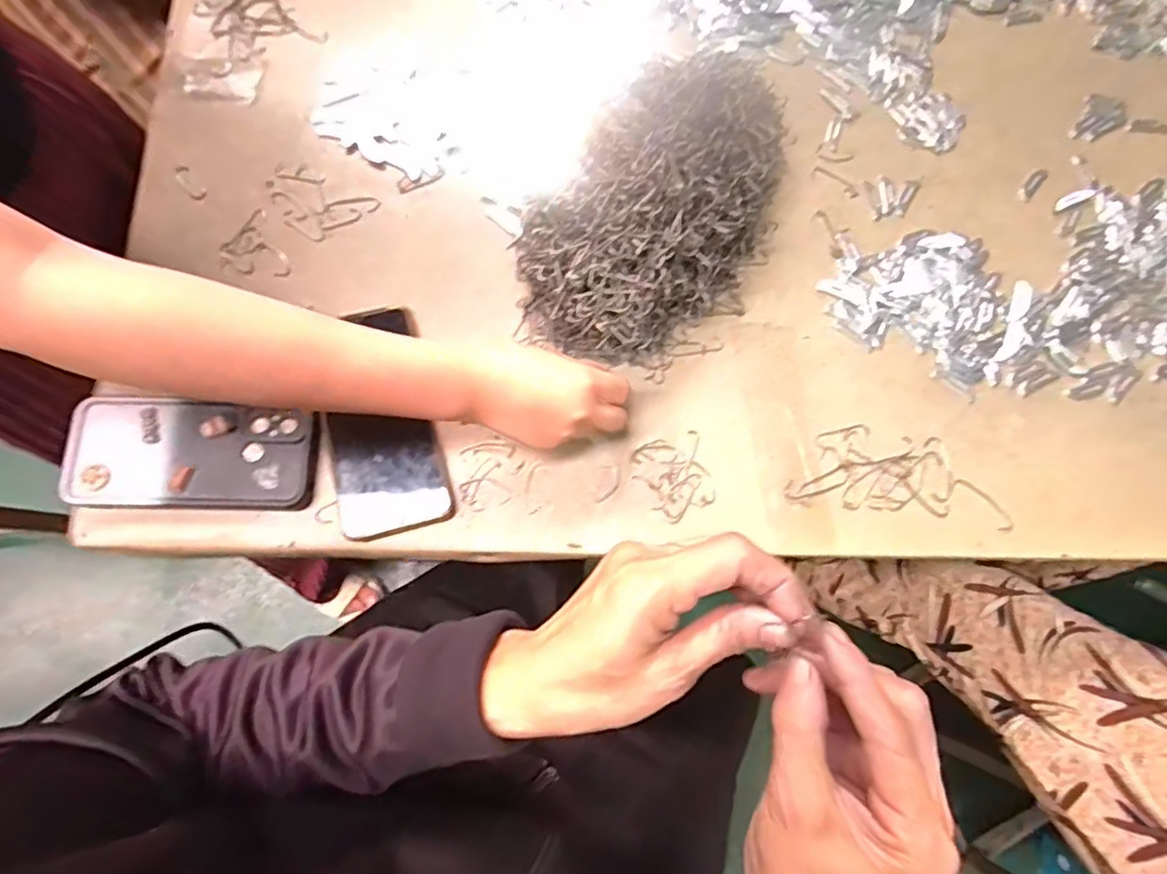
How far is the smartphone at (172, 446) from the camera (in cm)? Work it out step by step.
Edge pixels: (65, 452), (317, 455)
True size across the view ≈ 18.3 cm
Size in pixels = √((317 - 65)² + (455 - 452)²) = 252 px
Focal length ≈ 610 px
Distance from the camera = focal length × true size / size in pixels = 610 × 18.3 / 252 = 44.3 cm
